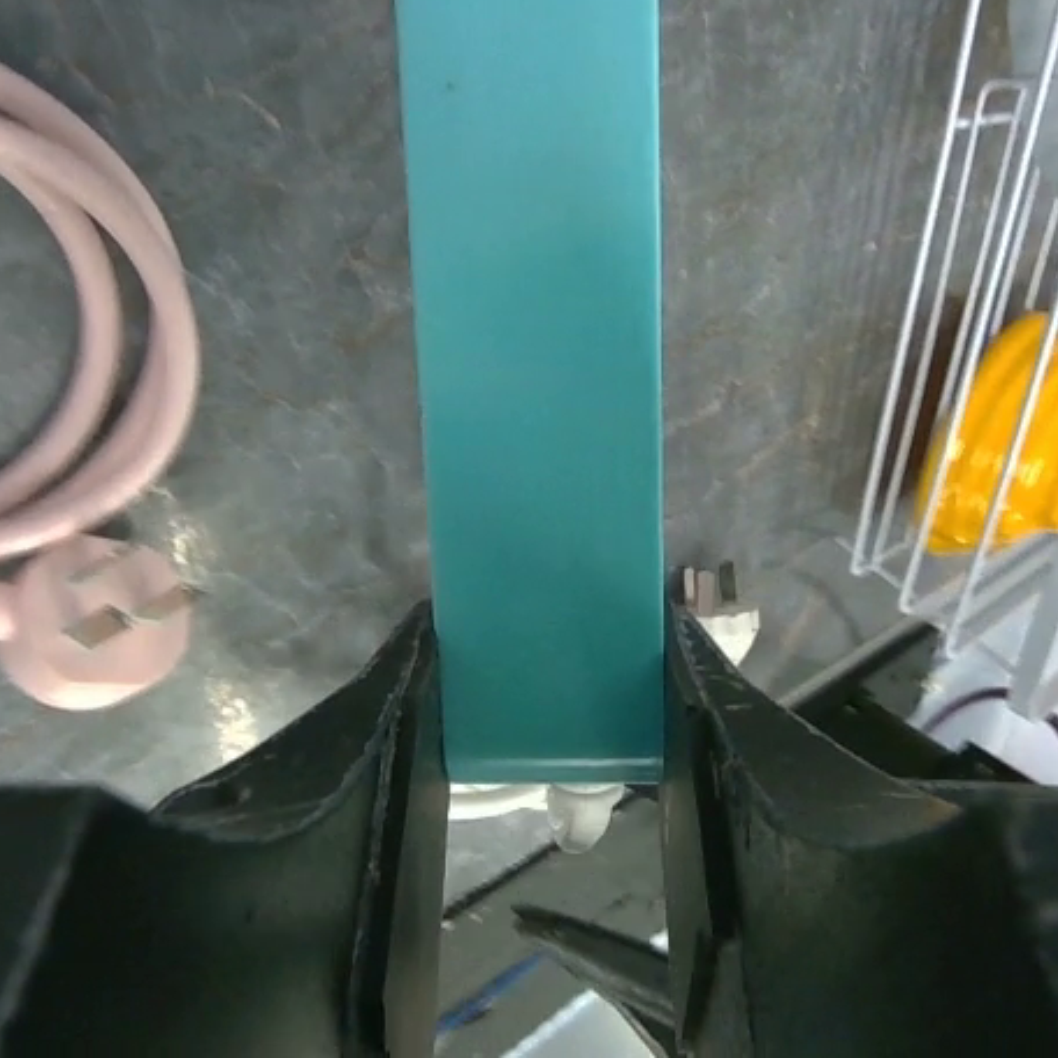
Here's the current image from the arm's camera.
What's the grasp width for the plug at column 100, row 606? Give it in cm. 3.5 cm
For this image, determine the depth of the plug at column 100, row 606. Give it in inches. 7.5 in
